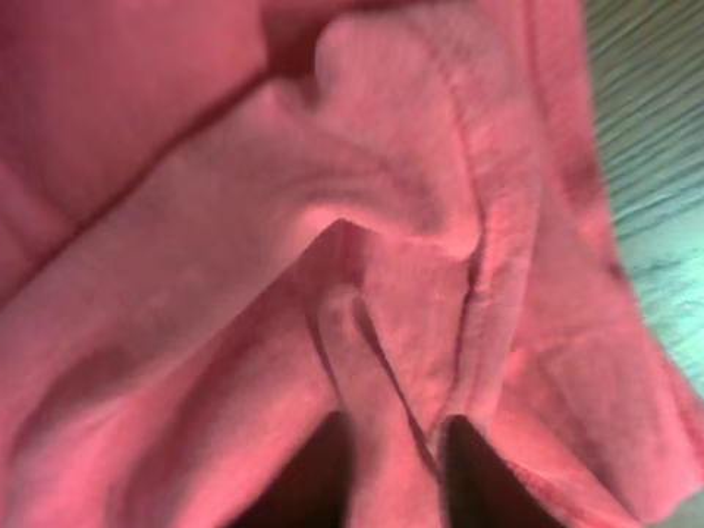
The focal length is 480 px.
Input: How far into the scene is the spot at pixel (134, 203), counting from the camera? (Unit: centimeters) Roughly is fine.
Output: Roughly 15 centimeters.
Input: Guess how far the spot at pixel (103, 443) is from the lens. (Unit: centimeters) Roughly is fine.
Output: Roughly 17 centimeters.
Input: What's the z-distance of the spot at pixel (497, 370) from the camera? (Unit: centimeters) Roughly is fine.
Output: Roughly 14 centimeters.
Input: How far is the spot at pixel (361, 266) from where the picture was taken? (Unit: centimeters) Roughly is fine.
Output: Roughly 14 centimeters.
